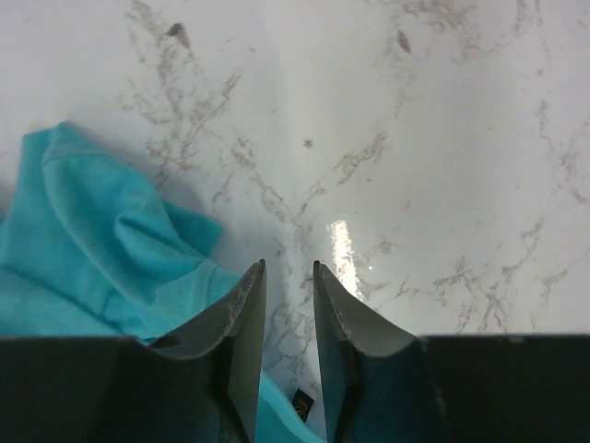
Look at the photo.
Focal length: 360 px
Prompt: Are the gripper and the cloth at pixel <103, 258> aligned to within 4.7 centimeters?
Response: no

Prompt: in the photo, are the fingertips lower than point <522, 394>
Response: no

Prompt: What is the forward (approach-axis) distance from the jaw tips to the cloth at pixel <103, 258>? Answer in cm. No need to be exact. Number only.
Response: 2

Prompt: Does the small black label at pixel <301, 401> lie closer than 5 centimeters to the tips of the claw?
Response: no

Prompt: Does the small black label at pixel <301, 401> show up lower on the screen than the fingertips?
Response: yes

